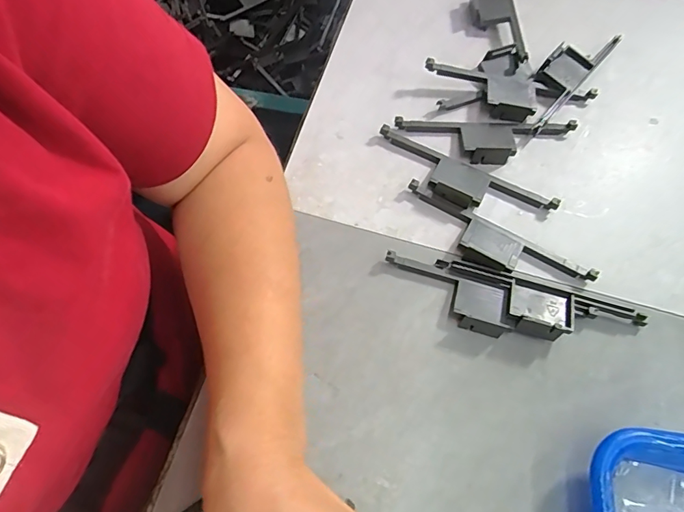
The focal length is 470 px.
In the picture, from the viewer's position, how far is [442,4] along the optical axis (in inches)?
17.29

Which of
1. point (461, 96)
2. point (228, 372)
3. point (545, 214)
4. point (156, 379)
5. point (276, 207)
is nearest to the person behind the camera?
point (228, 372)

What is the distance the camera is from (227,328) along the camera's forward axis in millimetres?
224

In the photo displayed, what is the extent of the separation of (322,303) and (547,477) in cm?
16.8

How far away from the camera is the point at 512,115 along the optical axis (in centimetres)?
37.2

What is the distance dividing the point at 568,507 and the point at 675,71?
14.50 inches

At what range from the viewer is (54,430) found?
7.48 inches

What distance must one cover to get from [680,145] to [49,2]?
43.1cm

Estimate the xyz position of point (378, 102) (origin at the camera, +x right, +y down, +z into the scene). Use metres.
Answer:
(0.029, -0.126, 0.384)

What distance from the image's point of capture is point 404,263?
1.060 ft

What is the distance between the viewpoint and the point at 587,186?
13.96 inches

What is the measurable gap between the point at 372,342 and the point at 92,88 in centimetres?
20.5

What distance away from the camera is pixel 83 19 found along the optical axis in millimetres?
179

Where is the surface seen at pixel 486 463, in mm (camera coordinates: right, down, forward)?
(83, 120, 272)

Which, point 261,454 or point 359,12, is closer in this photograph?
point 261,454

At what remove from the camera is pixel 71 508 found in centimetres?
25.9

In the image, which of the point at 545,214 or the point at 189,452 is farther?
the point at 545,214

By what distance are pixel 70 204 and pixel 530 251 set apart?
279mm

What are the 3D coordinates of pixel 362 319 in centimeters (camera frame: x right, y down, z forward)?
(1.3, 4.1, 30.8)

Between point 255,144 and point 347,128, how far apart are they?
0.363ft

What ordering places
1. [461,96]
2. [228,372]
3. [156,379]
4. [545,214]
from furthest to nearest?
[461,96], [545,214], [156,379], [228,372]

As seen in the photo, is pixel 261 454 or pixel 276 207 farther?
pixel 276 207

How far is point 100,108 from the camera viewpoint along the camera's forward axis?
7.79 inches
